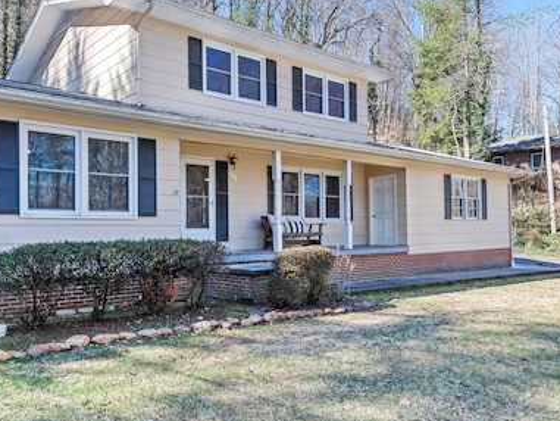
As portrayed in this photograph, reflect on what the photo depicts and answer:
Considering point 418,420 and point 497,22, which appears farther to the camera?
point 497,22

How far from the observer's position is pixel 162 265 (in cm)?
666

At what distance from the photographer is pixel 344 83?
13.6 meters

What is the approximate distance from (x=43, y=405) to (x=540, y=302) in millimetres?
8480

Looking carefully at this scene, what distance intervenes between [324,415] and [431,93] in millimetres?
23367

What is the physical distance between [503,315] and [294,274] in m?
3.13

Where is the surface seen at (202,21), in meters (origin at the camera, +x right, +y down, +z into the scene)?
(-1.58, -3.76, 9.97)

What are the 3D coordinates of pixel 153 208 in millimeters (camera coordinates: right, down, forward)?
(-2125, -35, 8125)

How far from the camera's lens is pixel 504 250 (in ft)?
51.7

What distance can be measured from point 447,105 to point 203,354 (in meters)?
22.7

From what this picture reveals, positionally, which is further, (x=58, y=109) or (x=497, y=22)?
(x=497, y=22)

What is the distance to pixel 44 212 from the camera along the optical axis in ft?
22.5

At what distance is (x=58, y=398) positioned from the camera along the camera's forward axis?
3.64m

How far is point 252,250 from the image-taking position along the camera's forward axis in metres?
11.2

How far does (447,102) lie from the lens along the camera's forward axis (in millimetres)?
24711

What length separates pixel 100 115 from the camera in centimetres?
738

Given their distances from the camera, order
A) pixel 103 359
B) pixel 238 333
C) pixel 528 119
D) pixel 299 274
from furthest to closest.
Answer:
pixel 528 119 → pixel 299 274 → pixel 238 333 → pixel 103 359

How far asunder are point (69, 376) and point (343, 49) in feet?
88.6

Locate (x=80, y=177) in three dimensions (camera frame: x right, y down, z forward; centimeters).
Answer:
(-304, -50, 726)

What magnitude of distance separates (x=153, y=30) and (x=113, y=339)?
21.5 feet

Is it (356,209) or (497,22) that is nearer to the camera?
(356,209)

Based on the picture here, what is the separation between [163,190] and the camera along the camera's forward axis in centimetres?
835

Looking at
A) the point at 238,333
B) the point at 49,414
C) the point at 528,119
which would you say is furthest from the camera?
the point at 528,119
